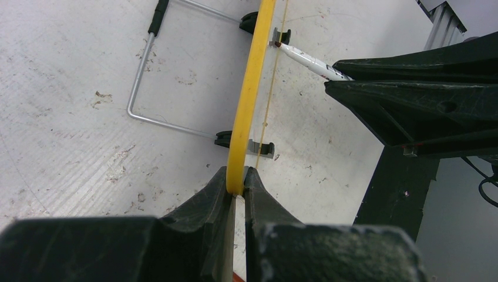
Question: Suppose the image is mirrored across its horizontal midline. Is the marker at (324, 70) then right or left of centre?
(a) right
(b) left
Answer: (a)

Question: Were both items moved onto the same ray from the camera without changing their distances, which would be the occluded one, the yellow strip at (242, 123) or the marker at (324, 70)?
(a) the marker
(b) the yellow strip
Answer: (a)

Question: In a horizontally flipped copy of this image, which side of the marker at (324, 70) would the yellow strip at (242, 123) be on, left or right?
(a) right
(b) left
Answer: (a)

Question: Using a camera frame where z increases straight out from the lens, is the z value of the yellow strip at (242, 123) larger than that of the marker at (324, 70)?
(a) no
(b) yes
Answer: (a)

